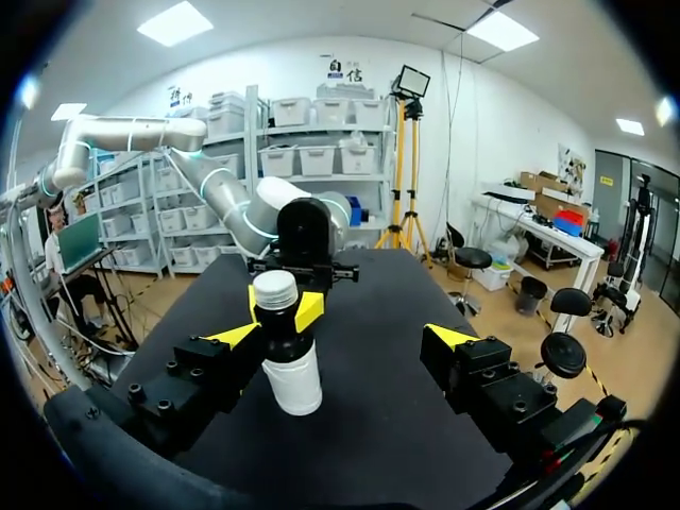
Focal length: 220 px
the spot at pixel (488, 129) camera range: 2.0 m
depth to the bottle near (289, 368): 0.2 m
